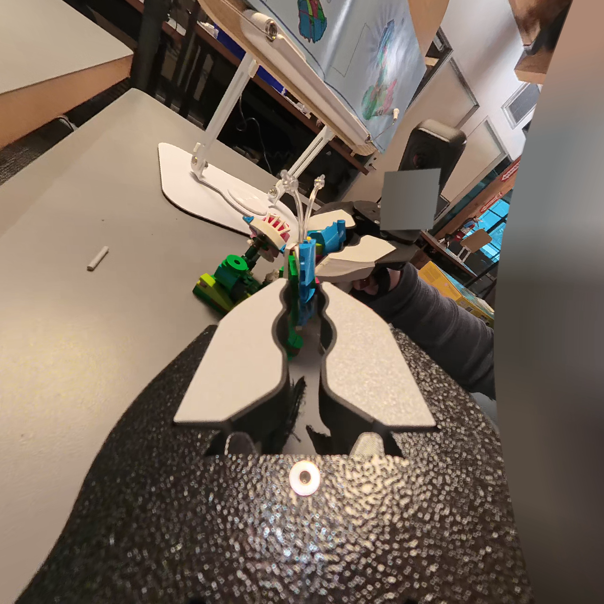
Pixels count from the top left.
(1) What distance separates the spot at (x=194, y=137) from the spot at (x=378, y=30)?
A: 315mm B: 109mm C: 185mm D: 537mm
Solution: A
(2) How much distance separates the camera from the spot at (x=462, y=227)?
A: 3579mm B: 1773mm
Solution: A
(3) Depth reading at the spot at (x=422, y=426)?
A: 574mm B: 275mm C: 63mm D: 132mm
Solution: C
(4) Which is nearest the camera out of the spot at (x=449, y=27) and the spot at (x=378, y=30)?
A: the spot at (x=378, y=30) B: the spot at (x=449, y=27)
Solution: A
(5) Camera-to-spot at (x=317, y=343) range?
A: 249mm B: 459mm C: 844mm
Solution: A
(6) What depth would a depth sensor at the camera report for the spot at (x=194, y=137)?
A: 310mm B: 440mm
Solution: B
(7) What's the distance from my viewpoint to the spot at (x=133, y=357)?
A: 78mm B: 429mm C: 243mm D: 138mm
Solution: D
